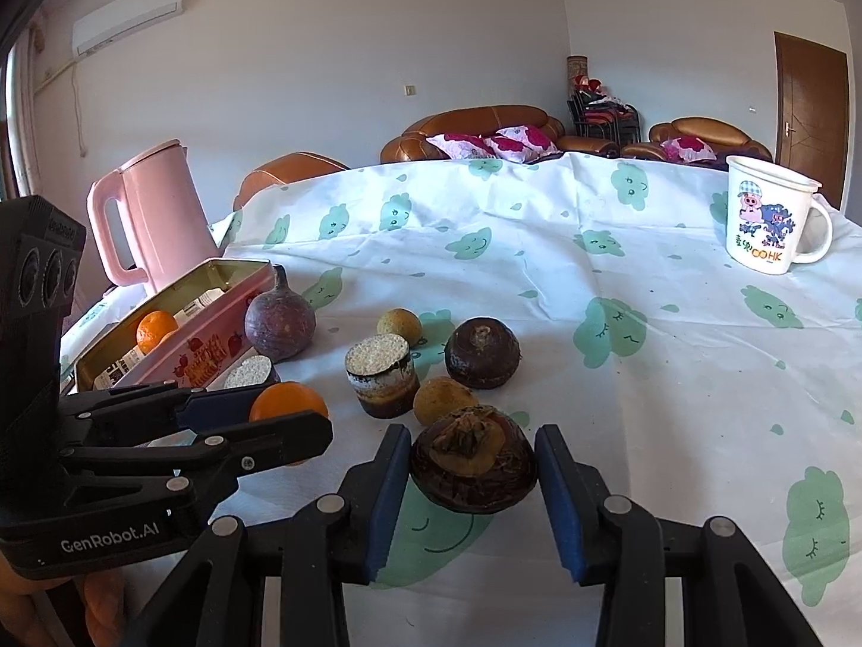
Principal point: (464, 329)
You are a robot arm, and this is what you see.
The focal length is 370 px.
What would the coordinates of the white cartoon mug be in the camera's reference frame (x right, y up, z backward), in cm?
Answer: [26.0, 11.8, -21.8]
